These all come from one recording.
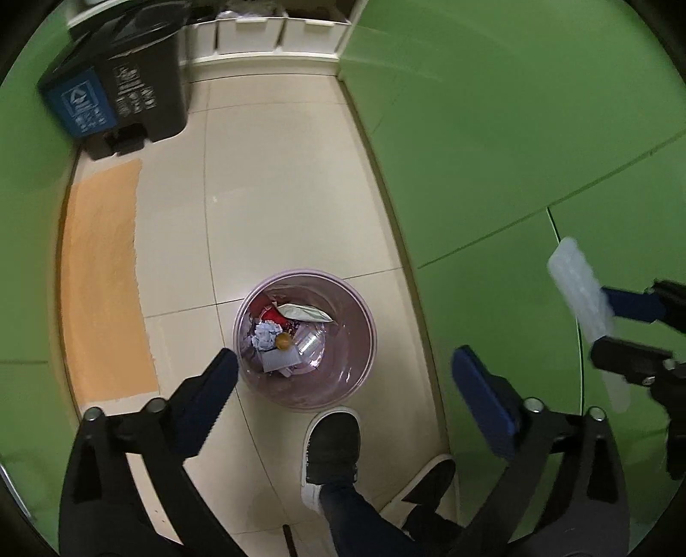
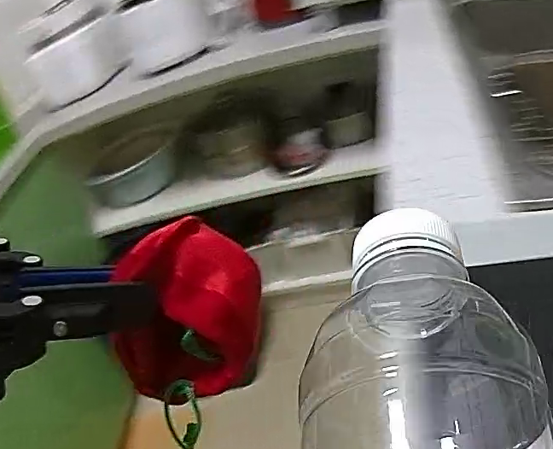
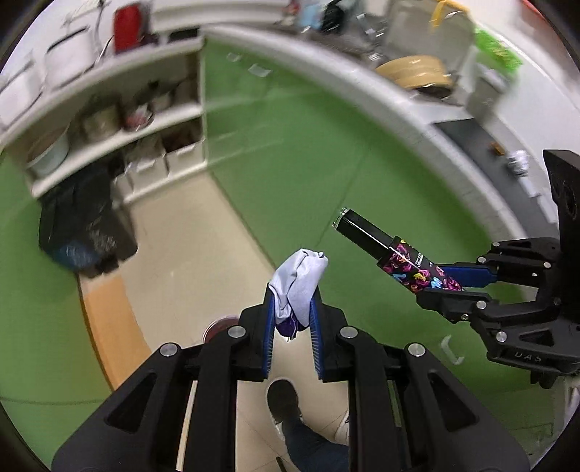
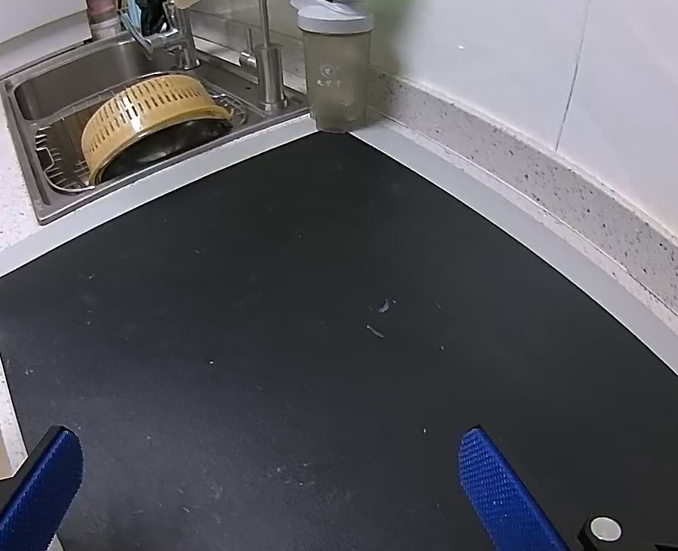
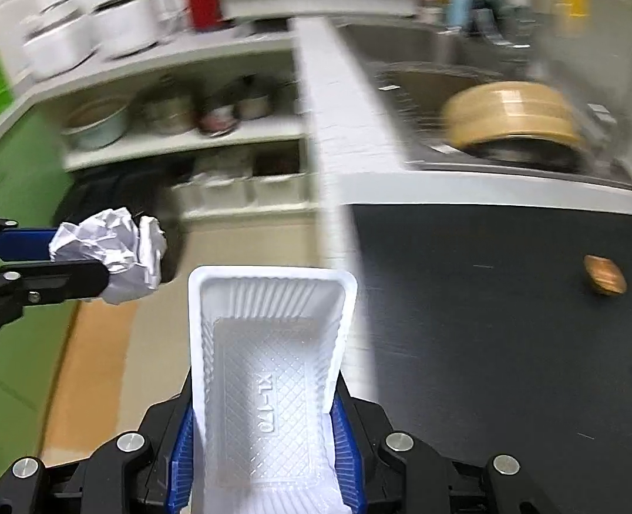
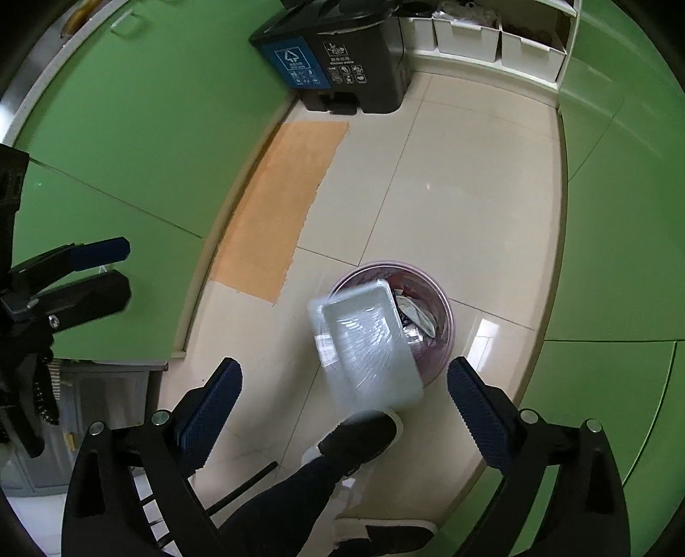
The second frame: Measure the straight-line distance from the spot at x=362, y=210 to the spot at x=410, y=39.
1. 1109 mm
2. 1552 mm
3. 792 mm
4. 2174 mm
3
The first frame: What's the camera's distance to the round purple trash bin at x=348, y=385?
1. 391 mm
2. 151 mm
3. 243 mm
1
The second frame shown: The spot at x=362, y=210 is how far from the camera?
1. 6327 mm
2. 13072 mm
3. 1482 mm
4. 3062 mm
3
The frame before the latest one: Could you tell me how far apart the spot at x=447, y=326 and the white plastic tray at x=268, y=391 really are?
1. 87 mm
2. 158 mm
2
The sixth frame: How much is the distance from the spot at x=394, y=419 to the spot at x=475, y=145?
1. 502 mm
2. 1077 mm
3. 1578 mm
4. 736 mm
4
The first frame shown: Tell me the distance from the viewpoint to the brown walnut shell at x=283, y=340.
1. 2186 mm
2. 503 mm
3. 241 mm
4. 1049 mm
2
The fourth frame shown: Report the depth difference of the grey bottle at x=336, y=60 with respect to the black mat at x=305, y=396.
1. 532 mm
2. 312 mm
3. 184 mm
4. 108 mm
3
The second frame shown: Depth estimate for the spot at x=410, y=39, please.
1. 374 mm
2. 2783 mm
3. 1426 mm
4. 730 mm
4
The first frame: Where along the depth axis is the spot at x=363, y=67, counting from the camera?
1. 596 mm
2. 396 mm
1
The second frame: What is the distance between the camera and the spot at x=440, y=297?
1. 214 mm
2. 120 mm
2
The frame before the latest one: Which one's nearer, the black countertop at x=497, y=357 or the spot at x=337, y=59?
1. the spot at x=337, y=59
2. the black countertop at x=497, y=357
2
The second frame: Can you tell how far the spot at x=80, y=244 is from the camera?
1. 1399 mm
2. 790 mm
1
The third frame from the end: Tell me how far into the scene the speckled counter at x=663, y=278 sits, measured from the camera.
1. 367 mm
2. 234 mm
1
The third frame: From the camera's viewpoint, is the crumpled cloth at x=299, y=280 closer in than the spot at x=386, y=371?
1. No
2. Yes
1
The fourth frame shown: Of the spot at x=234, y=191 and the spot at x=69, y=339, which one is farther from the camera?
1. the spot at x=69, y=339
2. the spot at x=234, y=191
2
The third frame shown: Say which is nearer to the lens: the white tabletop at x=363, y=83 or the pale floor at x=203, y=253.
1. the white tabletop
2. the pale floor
1
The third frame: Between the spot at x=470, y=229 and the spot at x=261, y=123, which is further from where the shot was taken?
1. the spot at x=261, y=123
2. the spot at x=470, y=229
1
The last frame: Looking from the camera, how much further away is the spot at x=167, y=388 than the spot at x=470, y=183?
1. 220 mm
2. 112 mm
1
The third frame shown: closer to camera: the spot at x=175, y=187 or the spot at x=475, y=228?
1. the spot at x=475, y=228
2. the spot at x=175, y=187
1
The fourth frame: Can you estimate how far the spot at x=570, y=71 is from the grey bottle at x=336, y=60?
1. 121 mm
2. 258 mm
2
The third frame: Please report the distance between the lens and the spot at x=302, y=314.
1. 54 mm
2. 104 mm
2
